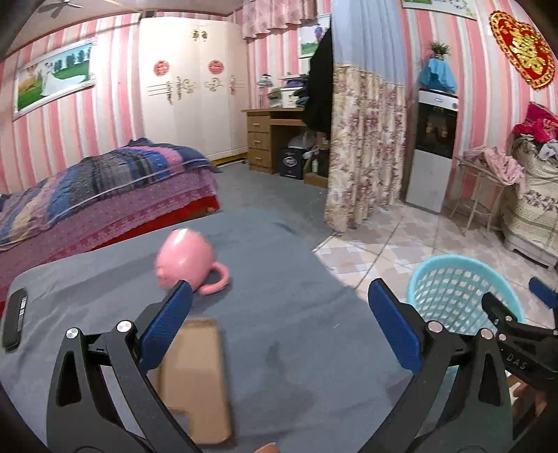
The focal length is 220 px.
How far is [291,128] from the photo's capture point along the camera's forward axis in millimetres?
2236

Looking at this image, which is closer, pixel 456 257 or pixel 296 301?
pixel 296 301

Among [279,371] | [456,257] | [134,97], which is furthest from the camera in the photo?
[134,97]

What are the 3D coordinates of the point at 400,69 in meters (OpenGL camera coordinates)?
(0.842, 1.056, -1.040)

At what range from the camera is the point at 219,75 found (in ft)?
7.577

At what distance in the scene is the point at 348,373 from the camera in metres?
0.172

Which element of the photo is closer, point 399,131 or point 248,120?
point 399,131

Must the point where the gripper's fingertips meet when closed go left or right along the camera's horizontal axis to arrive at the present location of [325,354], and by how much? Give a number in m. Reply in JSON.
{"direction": "right", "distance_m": 0.050}

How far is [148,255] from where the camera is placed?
1.063ft

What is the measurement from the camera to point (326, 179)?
6.329 ft

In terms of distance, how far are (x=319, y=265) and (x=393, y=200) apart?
1454 millimetres

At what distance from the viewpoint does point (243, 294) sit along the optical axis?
0.275 meters

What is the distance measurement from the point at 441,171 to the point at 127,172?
7.074 feet

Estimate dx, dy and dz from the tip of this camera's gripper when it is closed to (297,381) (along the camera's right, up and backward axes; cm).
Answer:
(1.8, -12.3, -4.0)

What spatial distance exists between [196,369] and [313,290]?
179 millimetres

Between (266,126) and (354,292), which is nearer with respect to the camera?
(354,292)

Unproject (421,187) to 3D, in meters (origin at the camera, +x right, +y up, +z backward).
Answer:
(1.200, 0.291, -1.522)

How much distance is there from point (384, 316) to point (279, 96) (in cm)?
266.0

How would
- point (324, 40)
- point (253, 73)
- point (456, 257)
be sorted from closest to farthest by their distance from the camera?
point (456, 257), point (324, 40), point (253, 73)

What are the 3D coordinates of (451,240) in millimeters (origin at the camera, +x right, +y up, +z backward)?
(1215, -134, -1161)

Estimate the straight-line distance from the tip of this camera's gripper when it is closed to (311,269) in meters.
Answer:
0.195

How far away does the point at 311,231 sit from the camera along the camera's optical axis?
1.328 meters

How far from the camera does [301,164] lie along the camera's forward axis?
2.129 m

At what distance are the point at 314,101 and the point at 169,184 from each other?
1240 millimetres

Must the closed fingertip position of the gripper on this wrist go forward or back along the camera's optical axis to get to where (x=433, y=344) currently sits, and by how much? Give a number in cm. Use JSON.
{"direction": "back", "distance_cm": 7.8}

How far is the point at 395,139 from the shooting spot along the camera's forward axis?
4.134ft

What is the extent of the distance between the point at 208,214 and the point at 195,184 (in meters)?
0.239
